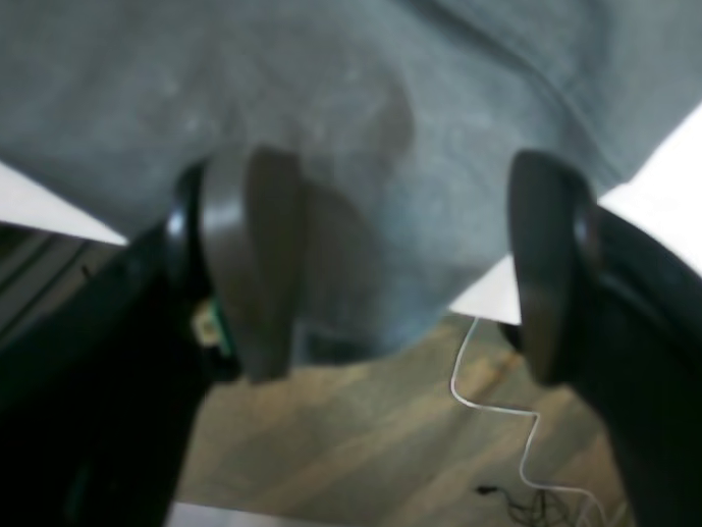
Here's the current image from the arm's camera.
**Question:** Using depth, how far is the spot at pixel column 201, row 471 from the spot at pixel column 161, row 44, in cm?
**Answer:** It comes to 132.0 centimeters.

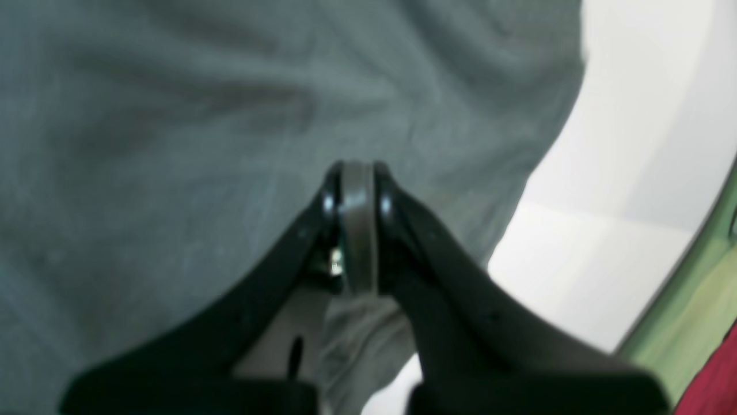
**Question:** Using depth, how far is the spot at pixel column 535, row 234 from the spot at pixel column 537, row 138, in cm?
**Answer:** It comes to 6.3 centimeters.

